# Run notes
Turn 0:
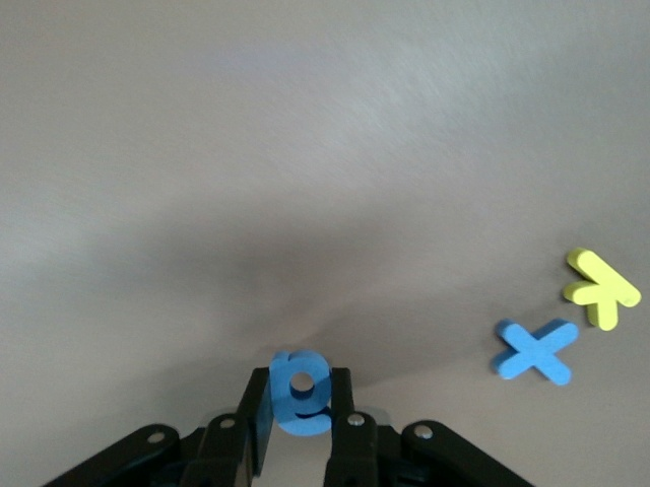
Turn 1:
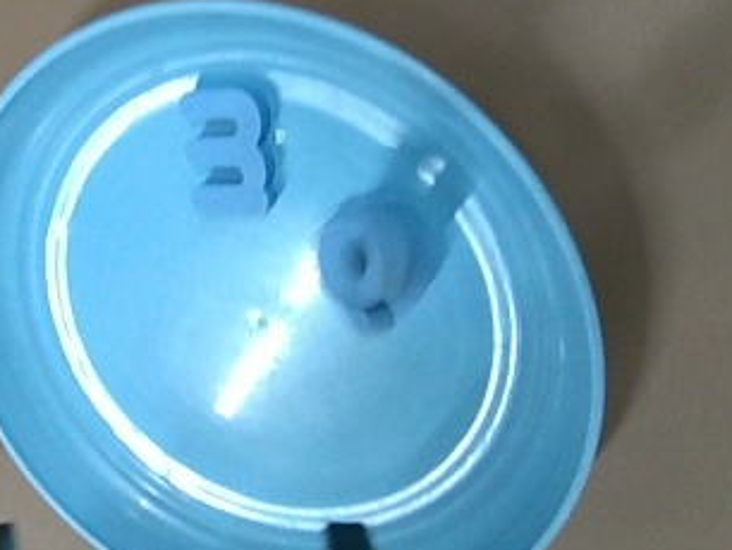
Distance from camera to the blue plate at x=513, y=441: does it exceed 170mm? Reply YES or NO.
YES
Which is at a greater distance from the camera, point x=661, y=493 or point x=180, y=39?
Point x=661, y=493 is further away.
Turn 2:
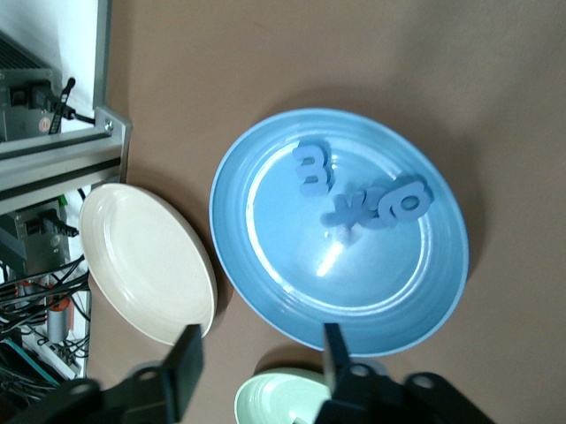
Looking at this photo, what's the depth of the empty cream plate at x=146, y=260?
Roughly 396mm.
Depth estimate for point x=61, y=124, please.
Close to 367mm.
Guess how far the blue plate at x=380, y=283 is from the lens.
Maybe 266mm.
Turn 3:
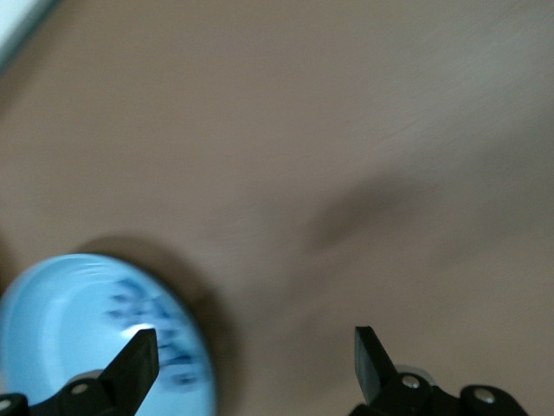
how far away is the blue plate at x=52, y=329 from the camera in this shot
The depth is 294mm.
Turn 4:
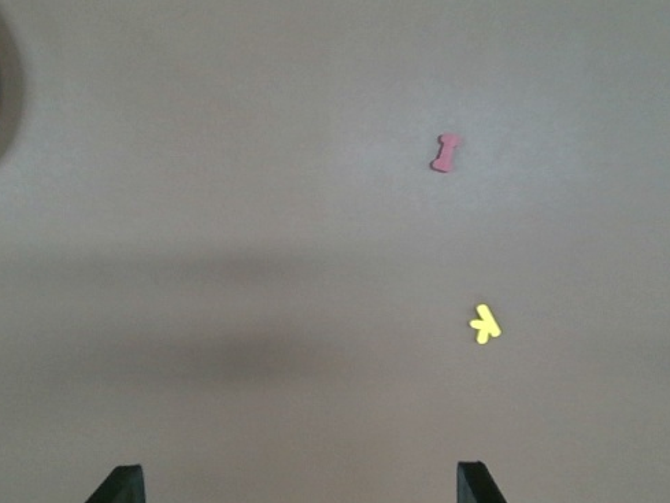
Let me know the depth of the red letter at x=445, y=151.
Looks like 471mm.
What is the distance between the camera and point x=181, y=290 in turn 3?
About 265mm.
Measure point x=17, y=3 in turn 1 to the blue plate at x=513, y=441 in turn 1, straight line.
Just about 192mm.
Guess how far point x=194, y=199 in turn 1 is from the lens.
The depth is 267mm.
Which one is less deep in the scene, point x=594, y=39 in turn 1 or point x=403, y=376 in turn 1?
The nearer one is point x=594, y=39 in turn 1.
